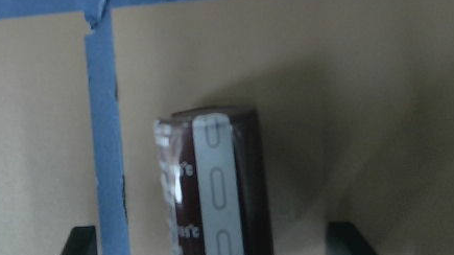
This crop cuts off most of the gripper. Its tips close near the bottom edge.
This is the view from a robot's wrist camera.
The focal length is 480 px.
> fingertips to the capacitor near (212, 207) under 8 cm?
Yes.
